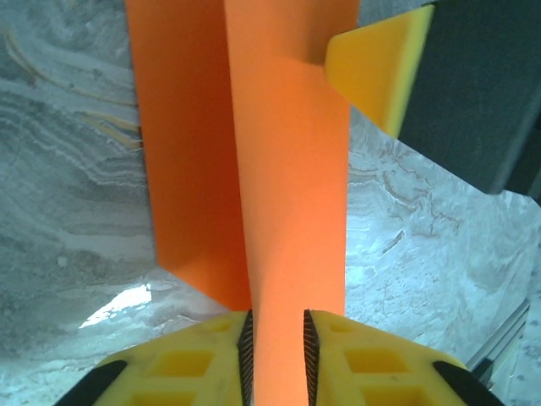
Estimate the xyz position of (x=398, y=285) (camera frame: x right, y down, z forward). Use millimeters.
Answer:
(84, 56, 225)

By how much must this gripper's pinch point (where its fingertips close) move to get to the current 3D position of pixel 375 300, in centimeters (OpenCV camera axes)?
(6.2, 2.6, 11.6)

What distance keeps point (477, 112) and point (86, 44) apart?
0.10 meters

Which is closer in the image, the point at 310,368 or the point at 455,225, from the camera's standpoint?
the point at 310,368

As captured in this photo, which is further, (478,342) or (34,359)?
(478,342)

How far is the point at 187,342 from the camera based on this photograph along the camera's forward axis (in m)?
0.07

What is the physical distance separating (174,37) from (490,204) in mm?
337

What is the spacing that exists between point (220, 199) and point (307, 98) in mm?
52

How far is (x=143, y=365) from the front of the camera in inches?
2.39

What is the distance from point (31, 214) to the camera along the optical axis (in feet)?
0.27

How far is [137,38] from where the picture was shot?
3.44 inches

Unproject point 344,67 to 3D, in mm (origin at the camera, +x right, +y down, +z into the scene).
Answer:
(23, -46, 111)

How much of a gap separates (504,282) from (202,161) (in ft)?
1.57

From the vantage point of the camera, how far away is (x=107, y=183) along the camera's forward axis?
0.09 m

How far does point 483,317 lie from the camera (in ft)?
1.30

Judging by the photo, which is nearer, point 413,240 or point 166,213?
point 166,213

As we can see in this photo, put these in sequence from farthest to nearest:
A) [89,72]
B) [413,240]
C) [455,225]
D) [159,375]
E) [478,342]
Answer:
[478,342], [455,225], [413,240], [89,72], [159,375]

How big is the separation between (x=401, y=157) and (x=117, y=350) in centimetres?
16.8

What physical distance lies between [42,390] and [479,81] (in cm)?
14.3

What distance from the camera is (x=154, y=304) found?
10.9 centimetres

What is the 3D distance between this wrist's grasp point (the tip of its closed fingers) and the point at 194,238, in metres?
0.04

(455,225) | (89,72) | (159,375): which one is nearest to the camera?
(159,375)

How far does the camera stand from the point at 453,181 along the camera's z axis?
0.818 feet

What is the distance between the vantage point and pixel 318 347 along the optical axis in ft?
0.22

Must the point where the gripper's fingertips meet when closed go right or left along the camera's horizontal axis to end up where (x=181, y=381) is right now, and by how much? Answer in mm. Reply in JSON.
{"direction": "left", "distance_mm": 17}

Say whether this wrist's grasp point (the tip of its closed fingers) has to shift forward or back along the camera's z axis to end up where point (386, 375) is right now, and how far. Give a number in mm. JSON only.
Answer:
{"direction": "back", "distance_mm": 35}

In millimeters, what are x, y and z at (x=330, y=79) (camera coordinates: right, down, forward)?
(20, -44, 118)
